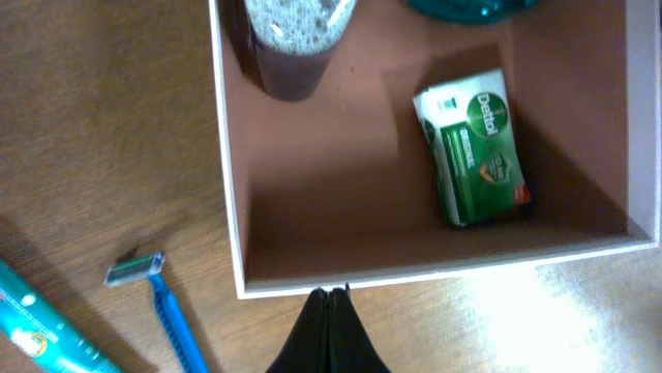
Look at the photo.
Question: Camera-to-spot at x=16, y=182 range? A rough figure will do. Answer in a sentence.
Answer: The camera is separated from the spot at x=16, y=182 by 203 mm.

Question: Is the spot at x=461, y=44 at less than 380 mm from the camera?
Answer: Yes

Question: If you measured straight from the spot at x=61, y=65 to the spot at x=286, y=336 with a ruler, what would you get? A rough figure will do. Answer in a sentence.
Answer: The spot at x=286, y=336 lies at a distance from the spot at x=61, y=65 of about 222 mm.

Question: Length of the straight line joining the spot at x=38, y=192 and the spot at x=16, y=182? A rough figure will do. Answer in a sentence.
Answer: Measured point to point, the spot at x=38, y=192 and the spot at x=16, y=182 are 14 mm apart.

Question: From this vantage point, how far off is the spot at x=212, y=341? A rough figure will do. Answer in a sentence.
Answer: The spot at x=212, y=341 appears at a camera distance of 223 mm.

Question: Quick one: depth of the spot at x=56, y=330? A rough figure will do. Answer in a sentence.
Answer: The spot at x=56, y=330 is at a depth of 195 mm.

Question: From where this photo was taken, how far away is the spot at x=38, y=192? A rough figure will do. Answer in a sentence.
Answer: The spot at x=38, y=192 has a depth from the camera of 205 mm.

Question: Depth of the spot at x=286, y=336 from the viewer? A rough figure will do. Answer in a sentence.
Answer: The distance between the camera and the spot at x=286, y=336 comes out to 229 mm.

